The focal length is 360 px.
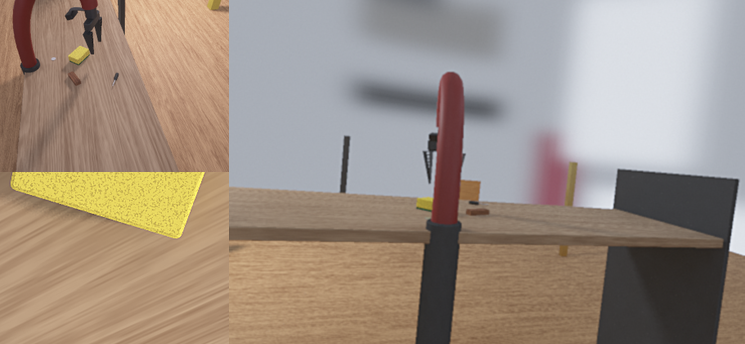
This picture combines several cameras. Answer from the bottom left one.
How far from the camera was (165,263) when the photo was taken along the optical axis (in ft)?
0.777

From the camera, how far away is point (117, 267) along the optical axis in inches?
9.35

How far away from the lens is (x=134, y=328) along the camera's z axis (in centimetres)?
24.8

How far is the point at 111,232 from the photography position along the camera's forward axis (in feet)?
0.761

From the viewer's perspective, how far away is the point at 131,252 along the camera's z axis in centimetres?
23.5
